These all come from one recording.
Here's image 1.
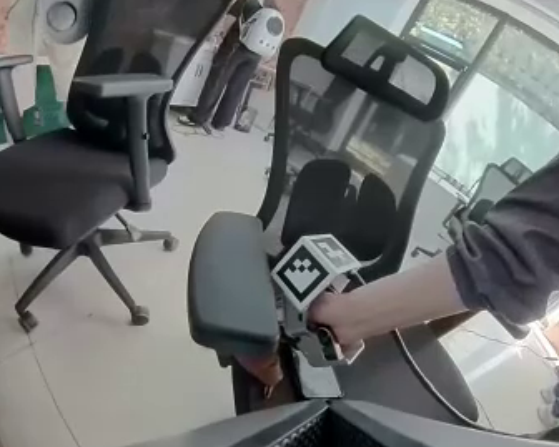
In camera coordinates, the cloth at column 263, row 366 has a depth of 330 mm.
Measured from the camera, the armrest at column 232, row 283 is 231 mm away.
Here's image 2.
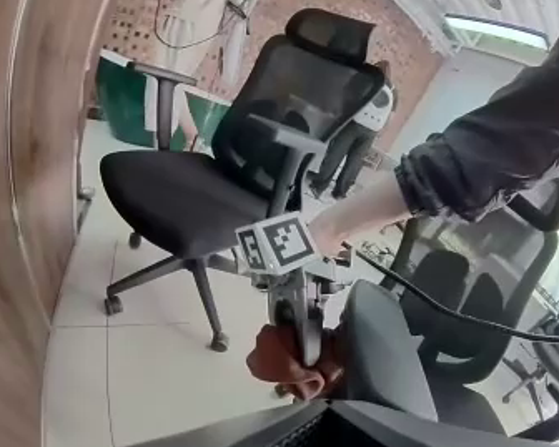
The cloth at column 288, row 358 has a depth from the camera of 272 mm.
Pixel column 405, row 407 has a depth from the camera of 133 mm.
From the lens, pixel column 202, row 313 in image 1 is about 191 mm away.
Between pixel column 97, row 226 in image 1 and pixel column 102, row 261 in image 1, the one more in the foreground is pixel column 97, row 226 in image 1.
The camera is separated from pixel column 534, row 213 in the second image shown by 474 mm.
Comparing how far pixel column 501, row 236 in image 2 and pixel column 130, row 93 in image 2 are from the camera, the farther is pixel column 130, row 93 in image 2.
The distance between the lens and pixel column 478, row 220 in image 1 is 1676 mm.
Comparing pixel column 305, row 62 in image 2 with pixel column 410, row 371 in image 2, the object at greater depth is pixel column 305, row 62 in image 2.
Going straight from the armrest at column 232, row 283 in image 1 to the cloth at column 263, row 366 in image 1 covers 182 mm.
